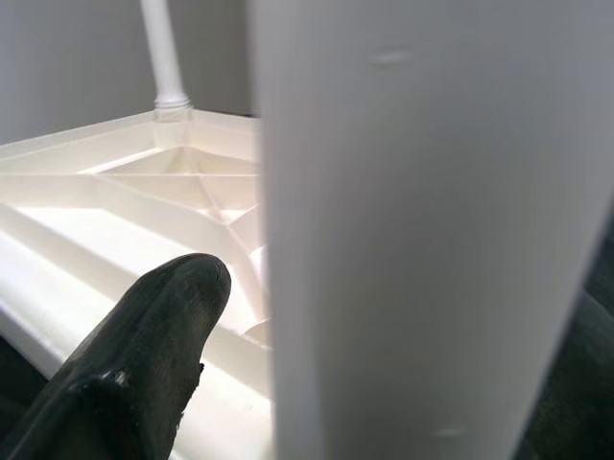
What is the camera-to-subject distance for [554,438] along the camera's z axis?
0.066 meters

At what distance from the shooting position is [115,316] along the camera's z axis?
0.220 ft

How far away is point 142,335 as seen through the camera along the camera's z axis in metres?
0.062

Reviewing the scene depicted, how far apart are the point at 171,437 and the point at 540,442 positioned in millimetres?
66

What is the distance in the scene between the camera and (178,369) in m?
0.079

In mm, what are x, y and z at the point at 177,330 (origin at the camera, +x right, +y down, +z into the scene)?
(-25, 20, 73)

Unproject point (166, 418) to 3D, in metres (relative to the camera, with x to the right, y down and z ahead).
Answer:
(-0.025, 0.034, 0.069)

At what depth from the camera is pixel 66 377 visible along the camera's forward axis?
5.7 centimetres

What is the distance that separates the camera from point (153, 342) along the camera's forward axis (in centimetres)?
6.4

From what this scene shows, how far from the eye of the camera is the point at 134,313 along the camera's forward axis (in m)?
0.064

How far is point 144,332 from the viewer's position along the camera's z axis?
6.2cm

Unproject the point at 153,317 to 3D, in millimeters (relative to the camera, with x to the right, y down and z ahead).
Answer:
(-25, 15, 64)

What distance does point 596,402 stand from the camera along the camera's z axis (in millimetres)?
60
